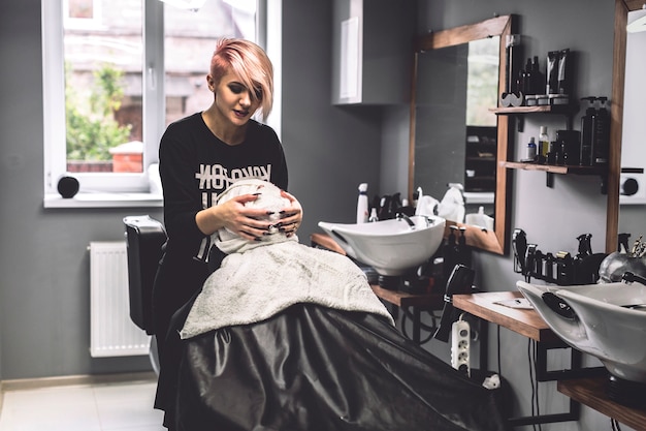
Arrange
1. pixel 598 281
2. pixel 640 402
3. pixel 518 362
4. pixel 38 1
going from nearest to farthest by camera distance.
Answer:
pixel 640 402
pixel 598 281
pixel 518 362
pixel 38 1

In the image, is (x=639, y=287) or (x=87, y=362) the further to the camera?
(x=87, y=362)

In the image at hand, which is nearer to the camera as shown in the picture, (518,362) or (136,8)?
(518,362)

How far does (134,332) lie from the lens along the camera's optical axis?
412 cm

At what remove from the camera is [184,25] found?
446 centimetres

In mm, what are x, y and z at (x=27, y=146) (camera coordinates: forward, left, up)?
(3943, 1459, 341)

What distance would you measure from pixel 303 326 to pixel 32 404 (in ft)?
7.65

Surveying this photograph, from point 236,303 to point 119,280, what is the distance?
6.94ft

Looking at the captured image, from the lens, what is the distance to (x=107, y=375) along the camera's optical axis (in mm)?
4207

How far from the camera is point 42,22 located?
397 centimetres

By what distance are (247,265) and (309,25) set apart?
2.37m

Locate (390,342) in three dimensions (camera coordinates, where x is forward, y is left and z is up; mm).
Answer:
(2049, -173, -326)

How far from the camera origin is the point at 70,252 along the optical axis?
407 centimetres

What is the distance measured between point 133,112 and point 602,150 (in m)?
2.74

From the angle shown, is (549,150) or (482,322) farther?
(482,322)

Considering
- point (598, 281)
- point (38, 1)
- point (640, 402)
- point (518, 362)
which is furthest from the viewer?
point (38, 1)

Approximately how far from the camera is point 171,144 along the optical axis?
2.35 meters

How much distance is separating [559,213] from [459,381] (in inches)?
41.2

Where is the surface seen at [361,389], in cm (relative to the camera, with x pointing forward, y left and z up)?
(194, -9, -42)

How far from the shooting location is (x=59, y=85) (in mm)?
4230

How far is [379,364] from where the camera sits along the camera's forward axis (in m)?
2.00

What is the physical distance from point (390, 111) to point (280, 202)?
2.08 meters

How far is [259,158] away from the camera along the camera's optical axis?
2469 millimetres
